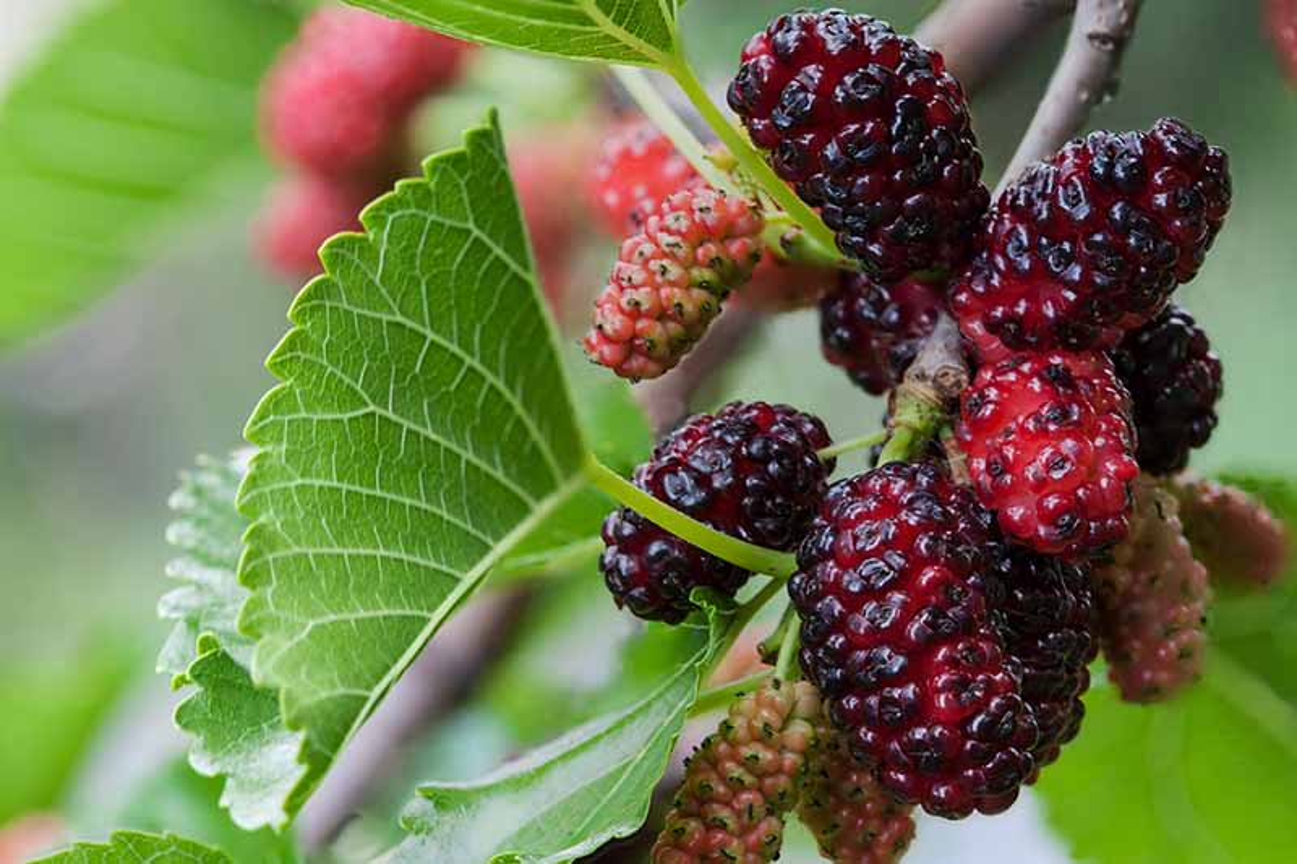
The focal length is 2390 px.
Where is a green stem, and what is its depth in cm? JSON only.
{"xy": [689, 526], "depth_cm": 17.6}
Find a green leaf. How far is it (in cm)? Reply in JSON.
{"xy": [401, 446], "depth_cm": 17.1}
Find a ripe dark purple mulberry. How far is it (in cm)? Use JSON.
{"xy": [915, 641], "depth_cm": 16.7}
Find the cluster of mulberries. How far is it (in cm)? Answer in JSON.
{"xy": [975, 503], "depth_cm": 17.4}
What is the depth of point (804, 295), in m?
0.214
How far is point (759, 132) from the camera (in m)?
0.177
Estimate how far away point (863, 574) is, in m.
0.168
